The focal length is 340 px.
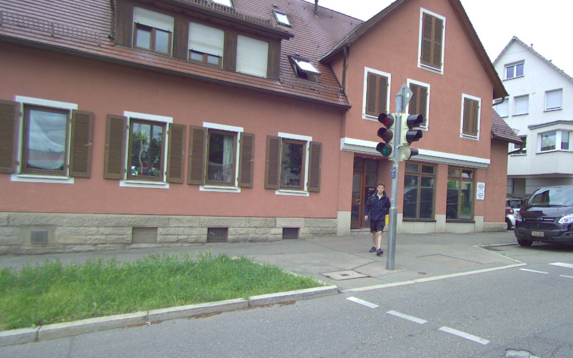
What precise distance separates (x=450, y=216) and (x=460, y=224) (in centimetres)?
71

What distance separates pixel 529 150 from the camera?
2292cm

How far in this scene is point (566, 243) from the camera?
10761mm

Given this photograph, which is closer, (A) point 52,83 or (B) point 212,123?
(A) point 52,83

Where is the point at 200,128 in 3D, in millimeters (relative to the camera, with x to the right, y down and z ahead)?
(-2306, -1320, 9384)

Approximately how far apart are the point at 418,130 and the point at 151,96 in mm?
9114

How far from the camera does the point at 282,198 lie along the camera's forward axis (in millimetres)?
10433

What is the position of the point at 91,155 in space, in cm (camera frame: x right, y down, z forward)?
(-464, -53, 836)

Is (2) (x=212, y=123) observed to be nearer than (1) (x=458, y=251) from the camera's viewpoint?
No

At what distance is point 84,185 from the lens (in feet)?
27.2

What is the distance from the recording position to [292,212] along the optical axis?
10.6m

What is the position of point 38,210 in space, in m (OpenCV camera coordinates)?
(-5.54, 0.70, 7.86)

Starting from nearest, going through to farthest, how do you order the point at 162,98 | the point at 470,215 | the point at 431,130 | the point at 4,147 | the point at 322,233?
the point at 4,147, the point at 162,98, the point at 322,233, the point at 431,130, the point at 470,215

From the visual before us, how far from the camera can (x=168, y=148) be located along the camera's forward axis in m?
9.03

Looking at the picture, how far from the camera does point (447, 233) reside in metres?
12.0

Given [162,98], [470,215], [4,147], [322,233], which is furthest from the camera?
[470,215]

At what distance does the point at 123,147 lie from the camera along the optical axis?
8.66 meters

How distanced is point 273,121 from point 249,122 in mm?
796

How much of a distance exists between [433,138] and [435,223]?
3203mm

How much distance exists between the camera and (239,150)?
9.80m

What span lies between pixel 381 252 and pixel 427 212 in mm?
6617

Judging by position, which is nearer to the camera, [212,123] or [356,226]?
[212,123]

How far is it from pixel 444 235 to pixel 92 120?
11092 millimetres
